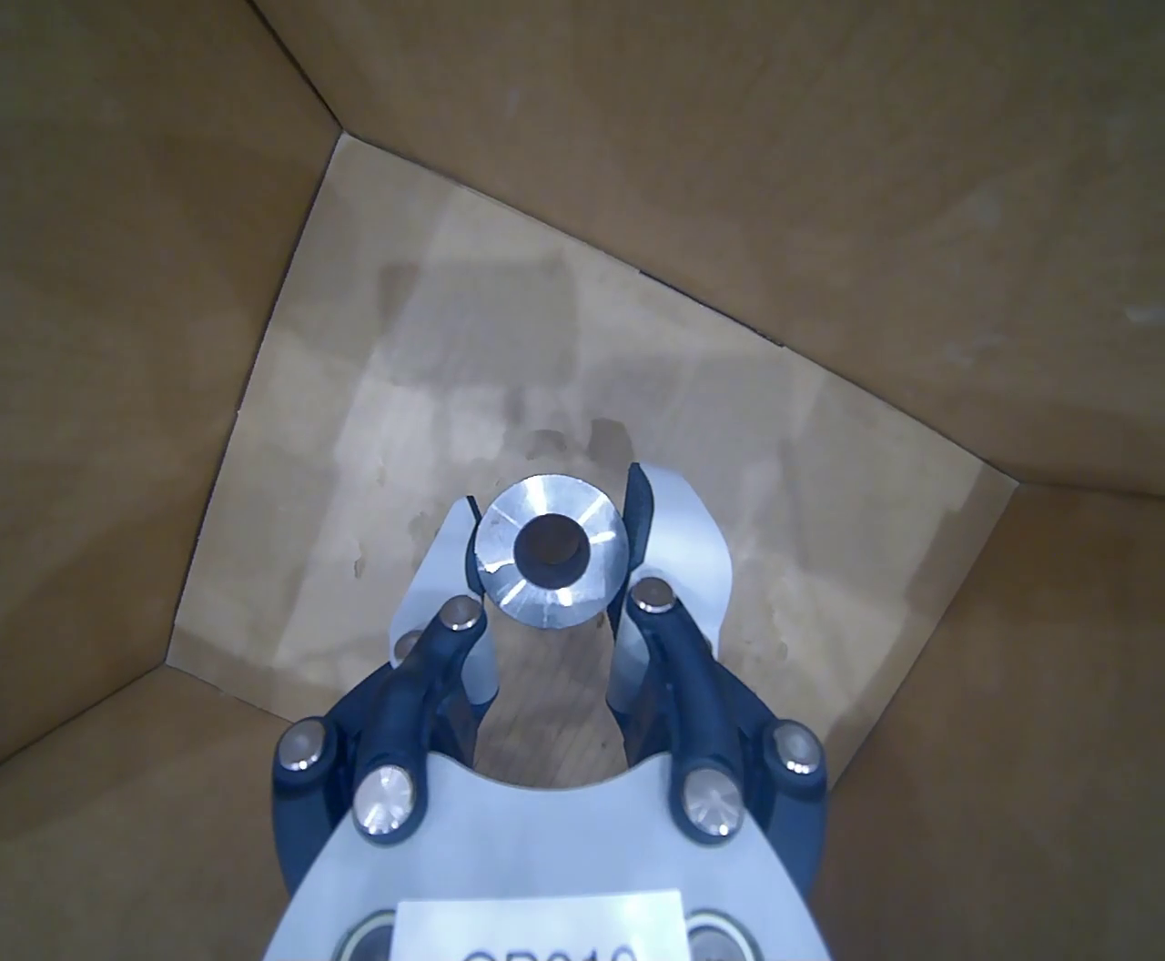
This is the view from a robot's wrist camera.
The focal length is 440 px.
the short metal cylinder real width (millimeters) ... 36
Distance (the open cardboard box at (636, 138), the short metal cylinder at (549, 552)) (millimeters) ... 95
